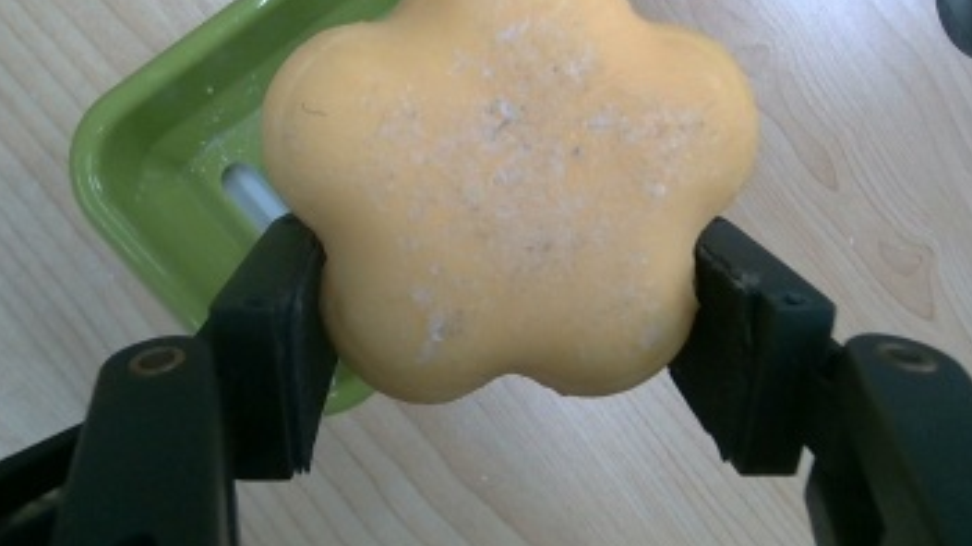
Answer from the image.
Width of the flower-shaped orange soap please. Use m.
0.060
Need depth of the flower-shaped orange soap from the camera. Use m.
0.071
